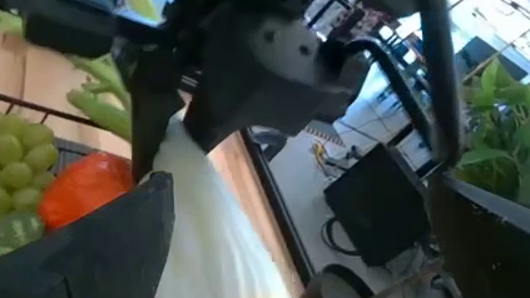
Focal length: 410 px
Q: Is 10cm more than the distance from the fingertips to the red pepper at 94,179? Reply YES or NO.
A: NO
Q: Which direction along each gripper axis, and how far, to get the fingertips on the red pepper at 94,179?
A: left by 11.6cm / down by 6.4cm / forward by 11.8cm
